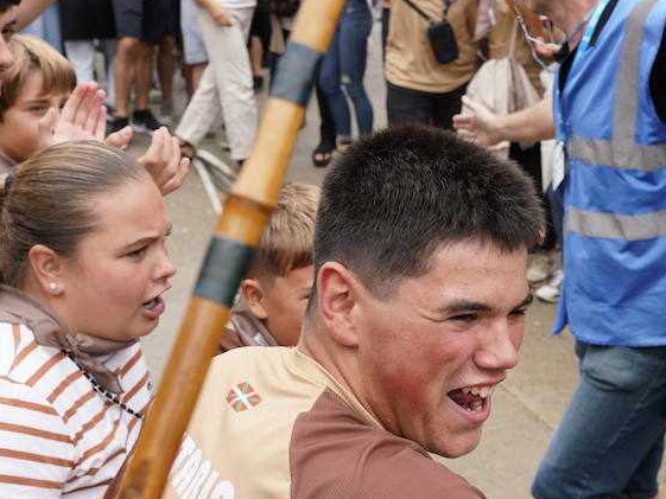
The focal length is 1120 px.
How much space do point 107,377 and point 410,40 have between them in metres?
4.53

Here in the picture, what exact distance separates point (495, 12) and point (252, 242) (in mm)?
5113

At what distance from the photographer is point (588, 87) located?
2.85 metres

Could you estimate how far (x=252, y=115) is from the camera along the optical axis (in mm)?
7312

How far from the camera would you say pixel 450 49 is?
5955 millimetres

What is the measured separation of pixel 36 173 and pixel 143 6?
621 centimetres

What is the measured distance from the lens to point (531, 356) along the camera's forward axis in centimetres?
502

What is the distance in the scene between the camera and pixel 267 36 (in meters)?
9.23

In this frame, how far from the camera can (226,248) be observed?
821 mm

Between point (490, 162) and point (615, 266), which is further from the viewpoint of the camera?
point (615, 266)

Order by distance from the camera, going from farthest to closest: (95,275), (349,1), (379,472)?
(349,1) > (95,275) > (379,472)

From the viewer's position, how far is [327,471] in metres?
1.35

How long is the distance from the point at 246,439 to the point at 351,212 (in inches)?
17.4

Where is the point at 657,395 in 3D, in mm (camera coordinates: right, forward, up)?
(860, 2887, -389)

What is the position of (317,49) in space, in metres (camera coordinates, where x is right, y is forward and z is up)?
(-0.01, 0.82, 0.15)

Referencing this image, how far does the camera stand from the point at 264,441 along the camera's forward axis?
4.66 ft

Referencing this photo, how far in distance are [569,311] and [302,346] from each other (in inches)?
57.4

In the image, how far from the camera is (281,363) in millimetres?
1587

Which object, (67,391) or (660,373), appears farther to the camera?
(660,373)

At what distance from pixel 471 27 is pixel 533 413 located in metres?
2.41

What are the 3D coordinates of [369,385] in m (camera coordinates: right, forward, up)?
(0.05, 1.63, -0.20)

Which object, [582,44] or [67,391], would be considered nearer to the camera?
[67,391]

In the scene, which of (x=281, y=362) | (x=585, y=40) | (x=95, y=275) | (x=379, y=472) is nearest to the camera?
(x=379, y=472)
